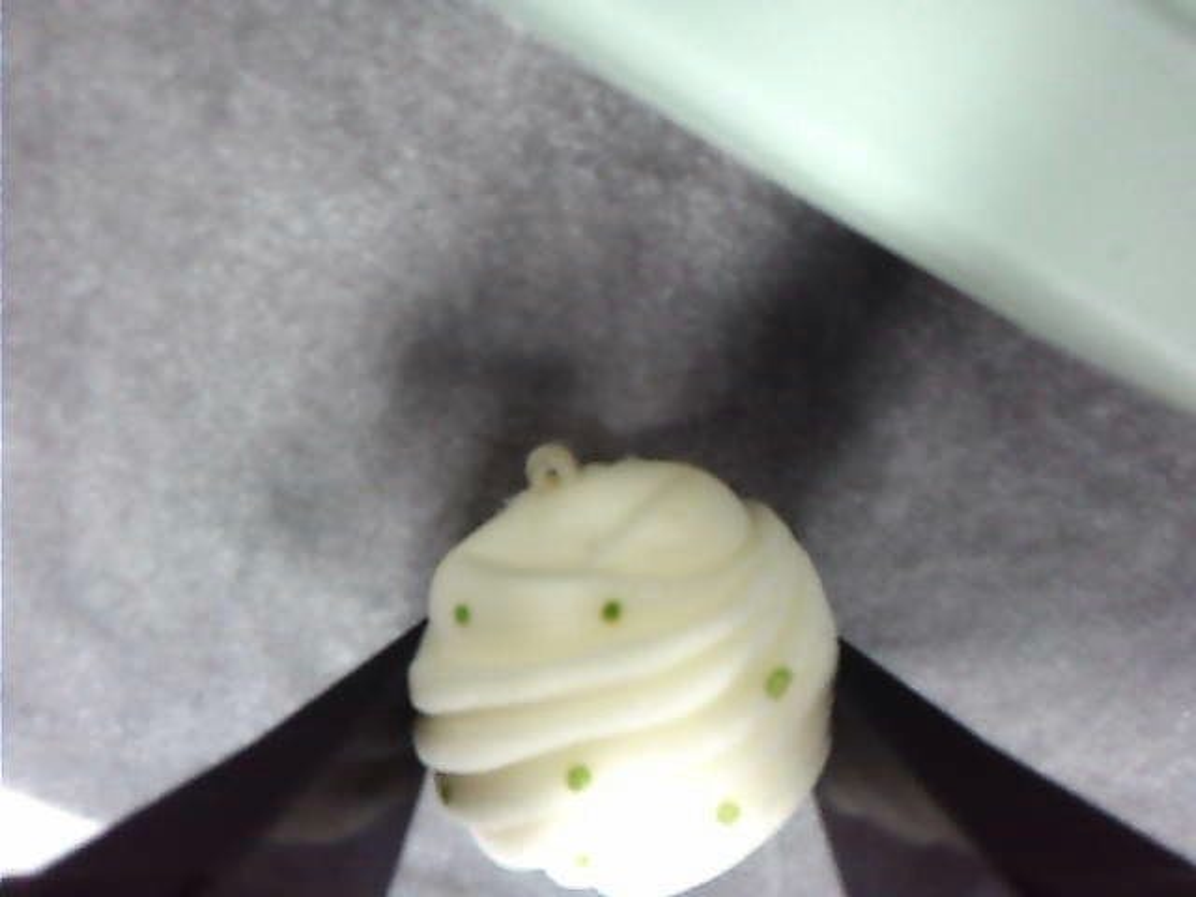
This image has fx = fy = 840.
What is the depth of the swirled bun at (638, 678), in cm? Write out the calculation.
Actual span: about 4.9 cm
Edges: (428, 626), (829, 726)
Span in pixels = sqrt((829 - 428)^2 + (726 - 626)^2) = 413 px
Depth = focal length * actual span / span in pixels = 840 * 4.9 / 413 = 10.0 cm
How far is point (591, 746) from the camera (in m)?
0.09
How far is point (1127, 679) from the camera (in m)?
0.13
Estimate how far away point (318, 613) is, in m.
0.12
